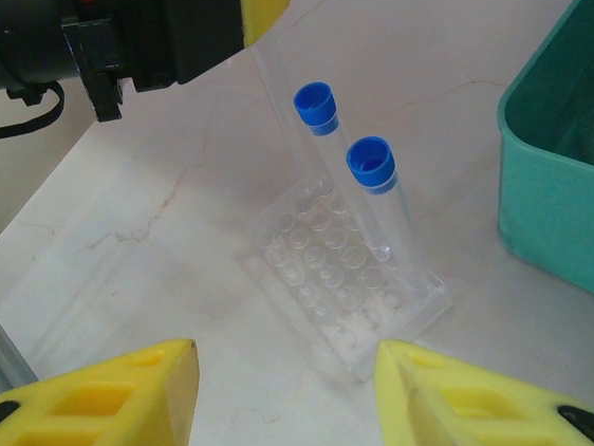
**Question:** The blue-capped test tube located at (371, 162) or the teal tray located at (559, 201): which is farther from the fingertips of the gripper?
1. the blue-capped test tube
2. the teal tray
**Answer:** 2. the teal tray

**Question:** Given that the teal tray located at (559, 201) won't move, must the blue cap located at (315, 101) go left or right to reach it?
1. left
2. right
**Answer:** 2. right

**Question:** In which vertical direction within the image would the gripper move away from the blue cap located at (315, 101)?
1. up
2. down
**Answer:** 2. down

